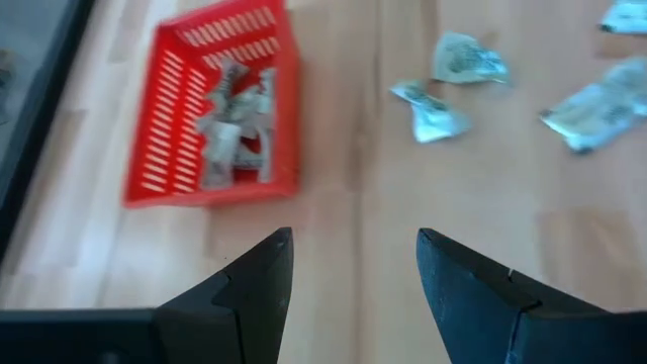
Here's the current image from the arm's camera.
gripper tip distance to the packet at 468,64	16.4 centimeters
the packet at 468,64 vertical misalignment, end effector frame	5.7 centimeters up
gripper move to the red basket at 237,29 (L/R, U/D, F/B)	8.1 centimeters to the left, 8.3 centimeters up, 18.4 centimeters forward
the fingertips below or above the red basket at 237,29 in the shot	below
